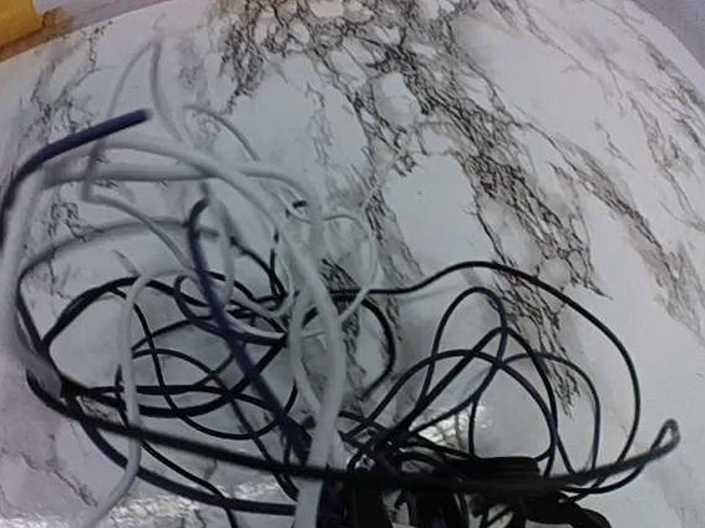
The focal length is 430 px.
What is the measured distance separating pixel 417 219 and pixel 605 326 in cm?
9.6

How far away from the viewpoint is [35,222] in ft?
0.530

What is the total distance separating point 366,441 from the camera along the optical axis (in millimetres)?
139

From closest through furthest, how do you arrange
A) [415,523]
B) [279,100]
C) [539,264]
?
1. [415,523]
2. [539,264]
3. [279,100]

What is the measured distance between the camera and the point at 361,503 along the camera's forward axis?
0.075 m

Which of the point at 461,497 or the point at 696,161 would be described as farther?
the point at 696,161

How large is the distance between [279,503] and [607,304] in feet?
0.516

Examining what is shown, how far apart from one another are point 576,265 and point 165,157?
0.632ft

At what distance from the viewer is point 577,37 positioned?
10.05 inches

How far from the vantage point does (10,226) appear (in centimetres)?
16.0

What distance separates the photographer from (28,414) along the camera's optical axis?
0.128 metres

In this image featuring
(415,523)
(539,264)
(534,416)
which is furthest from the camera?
(539,264)

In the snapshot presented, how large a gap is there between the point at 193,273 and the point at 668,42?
0.426m

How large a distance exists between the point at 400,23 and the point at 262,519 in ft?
0.872

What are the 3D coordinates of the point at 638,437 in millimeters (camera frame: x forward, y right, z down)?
(145, 122, 73)

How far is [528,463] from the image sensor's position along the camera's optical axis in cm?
13.4

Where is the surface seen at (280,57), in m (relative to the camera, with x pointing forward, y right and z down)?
(0.213, -0.038, -0.112)

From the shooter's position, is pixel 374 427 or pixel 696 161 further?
pixel 696 161

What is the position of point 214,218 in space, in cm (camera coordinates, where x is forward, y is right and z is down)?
(16.9, -5.6, -1.9)

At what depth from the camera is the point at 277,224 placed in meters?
0.170

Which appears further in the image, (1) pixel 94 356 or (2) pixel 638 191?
(2) pixel 638 191

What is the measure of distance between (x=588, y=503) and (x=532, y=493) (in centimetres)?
3.1

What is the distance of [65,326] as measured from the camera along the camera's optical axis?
14.4cm
